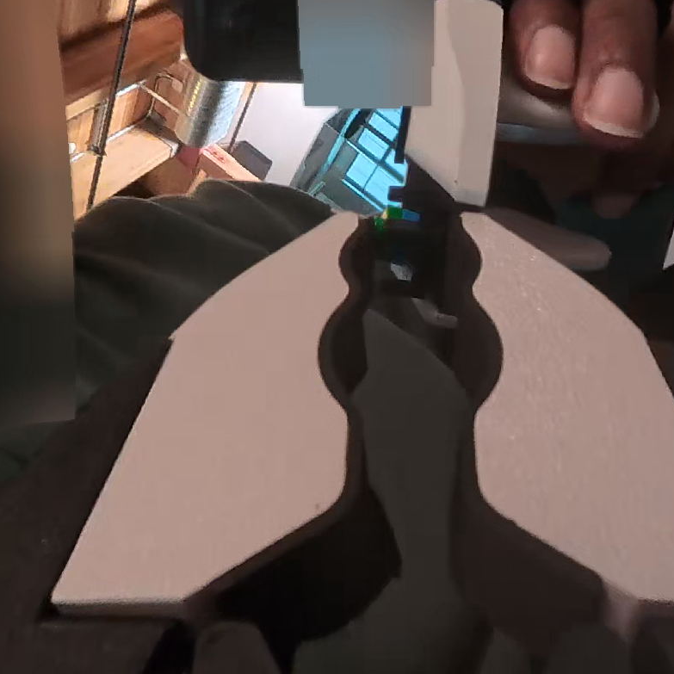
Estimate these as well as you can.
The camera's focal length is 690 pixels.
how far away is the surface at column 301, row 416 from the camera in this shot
Looks like 8.5 centimeters.
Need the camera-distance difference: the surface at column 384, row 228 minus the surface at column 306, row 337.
By about 3.1 centimeters.
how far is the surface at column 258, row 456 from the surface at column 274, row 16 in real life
Roughly 19.2 centimeters in a straight line.
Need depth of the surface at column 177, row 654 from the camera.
I'd say 6.8 centimeters.
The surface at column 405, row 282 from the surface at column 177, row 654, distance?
My estimate is 8.0 centimeters.
